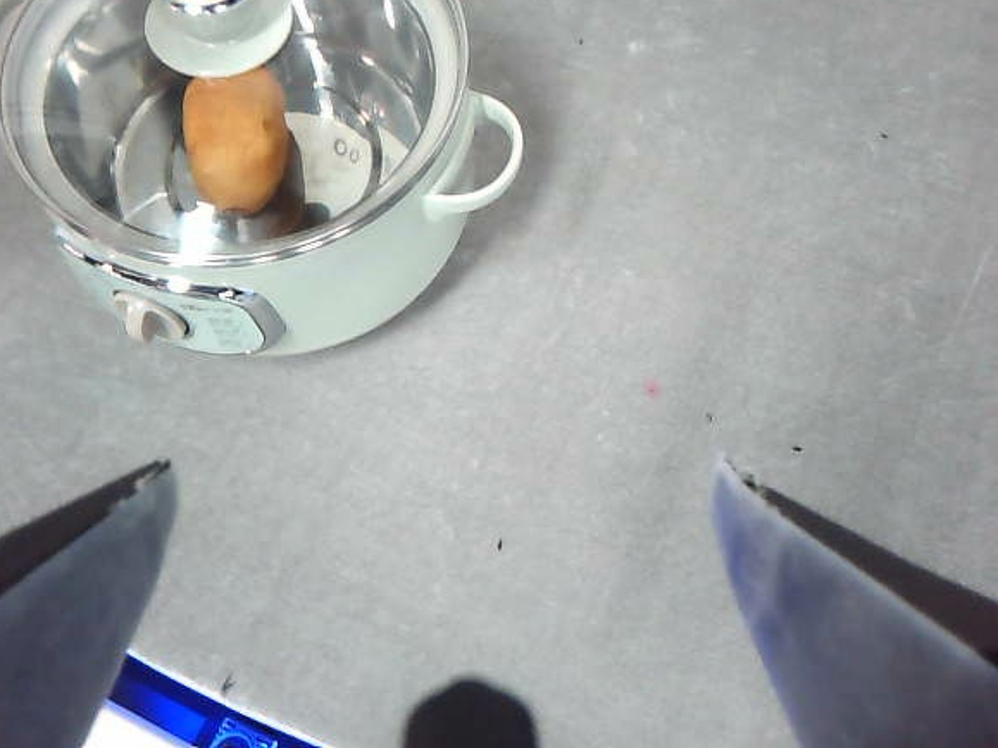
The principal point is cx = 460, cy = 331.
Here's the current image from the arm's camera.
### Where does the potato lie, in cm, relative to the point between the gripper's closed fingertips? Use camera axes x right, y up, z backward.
(-12.2, 13.3, -28.9)

